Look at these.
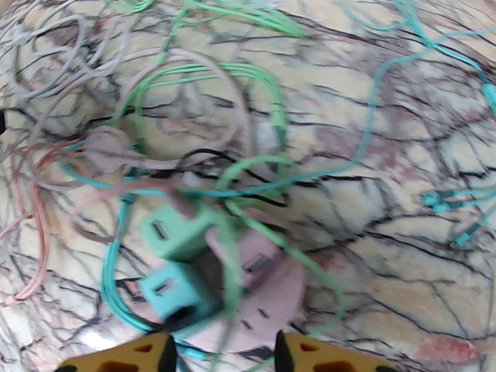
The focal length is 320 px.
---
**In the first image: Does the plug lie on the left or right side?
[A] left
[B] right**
[A] left

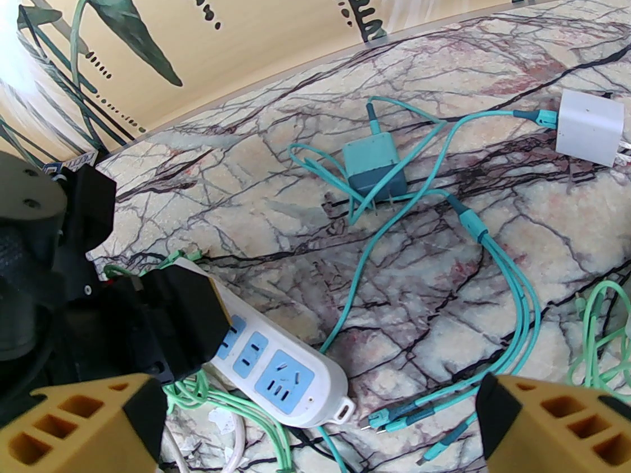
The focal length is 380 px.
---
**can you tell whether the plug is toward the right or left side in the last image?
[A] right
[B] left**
[A] right

